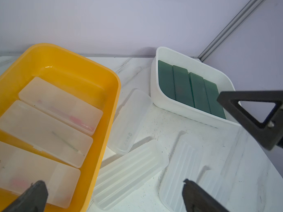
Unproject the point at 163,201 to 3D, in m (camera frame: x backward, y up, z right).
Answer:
(-0.343, -0.218, 0.049)

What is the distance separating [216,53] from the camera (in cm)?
79.8

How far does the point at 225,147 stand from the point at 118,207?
1.419ft

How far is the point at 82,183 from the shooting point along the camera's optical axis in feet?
0.818

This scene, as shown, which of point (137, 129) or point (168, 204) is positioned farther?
point (137, 129)

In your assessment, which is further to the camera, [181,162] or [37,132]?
[181,162]

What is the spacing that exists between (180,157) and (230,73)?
20.95 inches

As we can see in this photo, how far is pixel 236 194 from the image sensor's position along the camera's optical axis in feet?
1.508

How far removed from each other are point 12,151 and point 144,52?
55.7cm

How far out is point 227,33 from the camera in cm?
73.9

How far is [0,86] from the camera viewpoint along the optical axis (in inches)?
9.37

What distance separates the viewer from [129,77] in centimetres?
50.8

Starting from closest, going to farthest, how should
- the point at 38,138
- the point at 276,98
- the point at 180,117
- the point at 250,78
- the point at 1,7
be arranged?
the point at 276,98, the point at 38,138, the point at 1,7, the point at 180,117, the point at 250,78

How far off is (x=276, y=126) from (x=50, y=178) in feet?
1.149

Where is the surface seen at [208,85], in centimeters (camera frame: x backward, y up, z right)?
(-64.9, 8.0, 27.6)

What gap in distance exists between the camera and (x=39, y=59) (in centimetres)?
33.5

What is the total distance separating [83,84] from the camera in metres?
0.398
